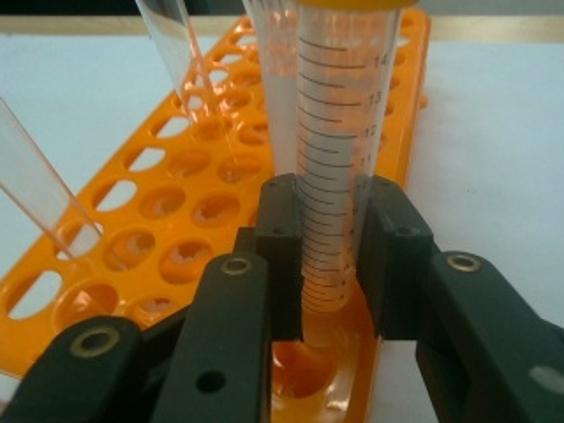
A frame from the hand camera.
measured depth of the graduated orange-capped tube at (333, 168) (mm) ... 76
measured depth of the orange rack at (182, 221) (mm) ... 136
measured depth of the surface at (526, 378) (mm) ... 47
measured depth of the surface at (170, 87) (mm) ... 310
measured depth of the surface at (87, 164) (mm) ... 255
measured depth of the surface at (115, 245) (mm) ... 134
